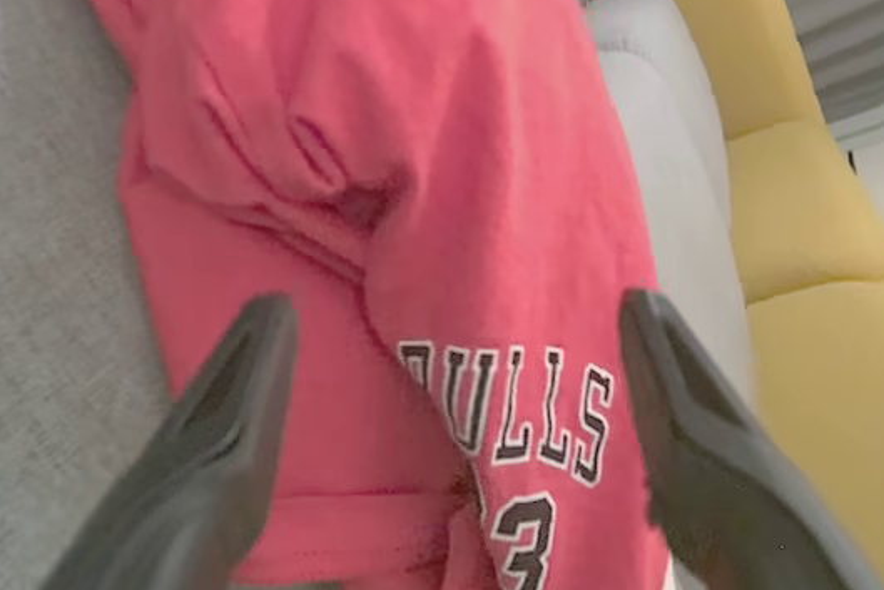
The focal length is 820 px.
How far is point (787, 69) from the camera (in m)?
2.64
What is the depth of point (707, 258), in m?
1.16
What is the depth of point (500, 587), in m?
0.17
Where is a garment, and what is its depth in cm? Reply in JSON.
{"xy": [386, 166], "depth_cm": 14.1}
